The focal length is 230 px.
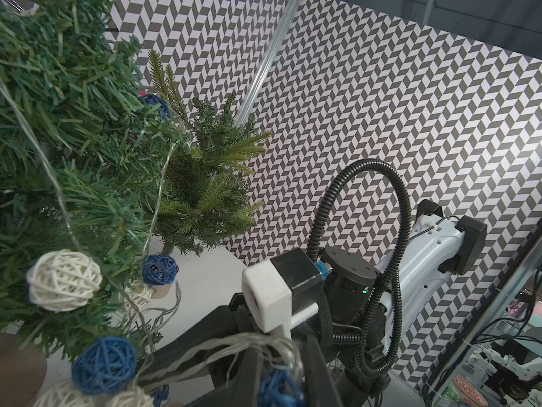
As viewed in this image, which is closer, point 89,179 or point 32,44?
point 32,44

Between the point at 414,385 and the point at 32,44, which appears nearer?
the point at 32,44

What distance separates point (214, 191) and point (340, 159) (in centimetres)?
53.7

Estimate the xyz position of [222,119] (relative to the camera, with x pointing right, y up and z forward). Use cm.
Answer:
(-8.7, 14.1, 40.9)

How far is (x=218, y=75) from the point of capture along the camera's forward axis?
76.1 centimetres

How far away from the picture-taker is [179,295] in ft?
1.57

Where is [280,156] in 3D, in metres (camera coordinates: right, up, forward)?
(0.036, 0.166, 0.871)

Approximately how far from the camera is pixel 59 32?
134mm

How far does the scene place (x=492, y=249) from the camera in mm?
635

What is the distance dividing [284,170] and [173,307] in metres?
0.57

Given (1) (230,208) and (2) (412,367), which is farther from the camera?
(2) (412,367)

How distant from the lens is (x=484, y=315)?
0.63m

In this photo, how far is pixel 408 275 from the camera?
1.200 feet

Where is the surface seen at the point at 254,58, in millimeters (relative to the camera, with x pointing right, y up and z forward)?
(-63, 514, 866)

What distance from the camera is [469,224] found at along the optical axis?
0.38 meters

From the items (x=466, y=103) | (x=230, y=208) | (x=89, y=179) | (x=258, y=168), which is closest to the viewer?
(x=89, y=179)

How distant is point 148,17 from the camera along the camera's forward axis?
0.52 m

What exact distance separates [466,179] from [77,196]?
0.85 m

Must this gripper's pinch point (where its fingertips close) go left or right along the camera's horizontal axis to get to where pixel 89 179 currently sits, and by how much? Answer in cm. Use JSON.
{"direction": "left", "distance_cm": 13.2}

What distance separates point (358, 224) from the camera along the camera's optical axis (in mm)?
769

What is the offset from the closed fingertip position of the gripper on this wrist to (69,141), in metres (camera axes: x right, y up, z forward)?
(-0.135, 0.092, 0.056)

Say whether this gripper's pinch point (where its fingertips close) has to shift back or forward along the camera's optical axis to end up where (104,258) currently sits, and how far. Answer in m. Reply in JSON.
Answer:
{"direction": "forward", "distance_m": 0.067}

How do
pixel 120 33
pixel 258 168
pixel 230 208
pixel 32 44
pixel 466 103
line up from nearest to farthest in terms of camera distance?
pixel 32 44 → pixel 230 208 → pixel 120 33 → pixel 466 103 → pixel 258 168

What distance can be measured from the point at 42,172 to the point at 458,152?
2.853 ft

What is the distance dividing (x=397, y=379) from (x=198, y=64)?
107.3 cm

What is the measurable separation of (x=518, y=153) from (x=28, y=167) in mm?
941

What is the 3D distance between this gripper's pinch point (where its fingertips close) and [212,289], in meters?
0.54
